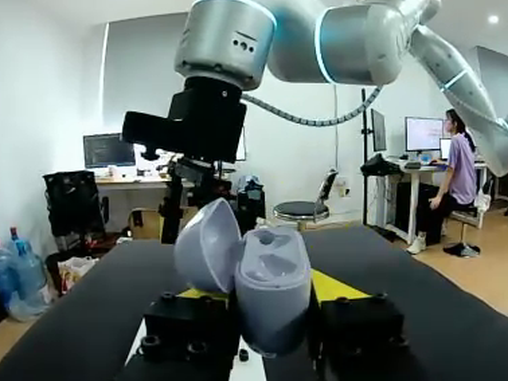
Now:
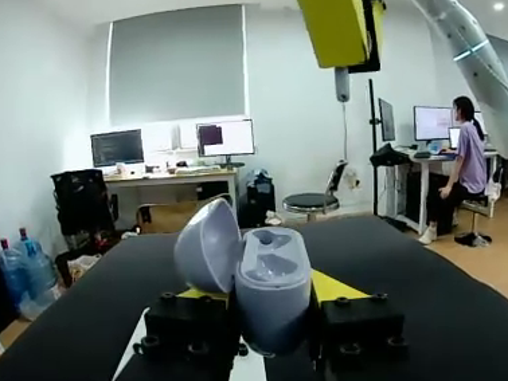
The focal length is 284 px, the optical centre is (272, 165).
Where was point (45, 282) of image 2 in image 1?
[34, 283]
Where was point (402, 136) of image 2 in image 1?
[393, 146]
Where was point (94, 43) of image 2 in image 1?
[89, 44]
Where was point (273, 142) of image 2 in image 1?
[265, 149]
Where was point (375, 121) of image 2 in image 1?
[367, 131]
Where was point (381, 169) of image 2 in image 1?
[371, 179]
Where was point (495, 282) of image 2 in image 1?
[483, 292]
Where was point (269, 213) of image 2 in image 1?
[259, 220]
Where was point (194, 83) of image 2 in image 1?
hidden
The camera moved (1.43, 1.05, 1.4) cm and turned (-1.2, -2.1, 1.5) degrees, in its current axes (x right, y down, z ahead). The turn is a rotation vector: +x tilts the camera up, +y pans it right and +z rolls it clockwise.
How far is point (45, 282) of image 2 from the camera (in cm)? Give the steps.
Match in image 1: (34, 283)
Lens distortion: too large to triangulate
Estimated depth ≈ 122.4 cm
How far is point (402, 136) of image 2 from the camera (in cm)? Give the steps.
Match in image 1: (393, 146)
Lens distortion: too large to triangulate
Estimated depth ≈ 291.2 cm
